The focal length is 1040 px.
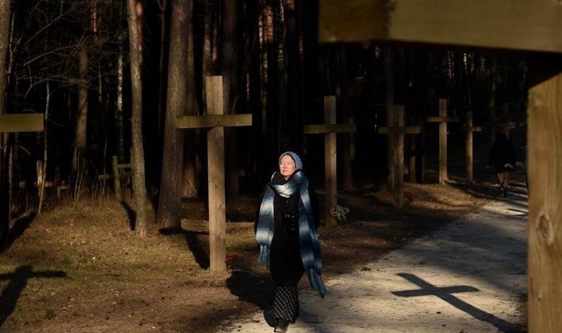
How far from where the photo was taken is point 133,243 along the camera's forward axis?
17330 millimetres

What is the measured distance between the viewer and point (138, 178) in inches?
724

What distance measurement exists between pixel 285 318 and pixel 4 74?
258 inches

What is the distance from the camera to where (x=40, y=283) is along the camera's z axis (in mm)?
13581

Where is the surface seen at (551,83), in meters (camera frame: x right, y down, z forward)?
(0.59, -0.18, 2.24)

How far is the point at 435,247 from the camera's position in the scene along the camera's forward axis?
692 inches

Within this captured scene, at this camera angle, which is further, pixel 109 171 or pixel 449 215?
pixel 109 171

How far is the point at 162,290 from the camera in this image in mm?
13344

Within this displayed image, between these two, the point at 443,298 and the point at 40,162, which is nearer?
the point at 443,298

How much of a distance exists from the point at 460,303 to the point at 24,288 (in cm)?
540

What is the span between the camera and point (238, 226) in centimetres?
2036

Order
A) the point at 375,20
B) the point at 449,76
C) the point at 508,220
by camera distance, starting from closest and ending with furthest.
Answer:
the point at 375,20, the point at 508,220, the point at 449,76

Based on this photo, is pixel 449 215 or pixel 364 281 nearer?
pixel 364 281

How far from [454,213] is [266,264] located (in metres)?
12.4

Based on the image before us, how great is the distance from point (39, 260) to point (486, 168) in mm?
26210

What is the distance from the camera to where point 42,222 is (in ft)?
61.3

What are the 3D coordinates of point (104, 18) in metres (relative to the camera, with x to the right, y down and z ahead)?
(-4.66, -3.90, 27.66)

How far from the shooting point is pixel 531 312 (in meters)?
2.31

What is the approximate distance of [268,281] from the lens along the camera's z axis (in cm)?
1407

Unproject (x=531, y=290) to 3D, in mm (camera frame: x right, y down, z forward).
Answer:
(555, 275, 2292)

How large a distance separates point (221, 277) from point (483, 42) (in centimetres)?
1247

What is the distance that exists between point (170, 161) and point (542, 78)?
678 inches

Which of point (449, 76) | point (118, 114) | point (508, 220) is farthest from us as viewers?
point (449, 76)
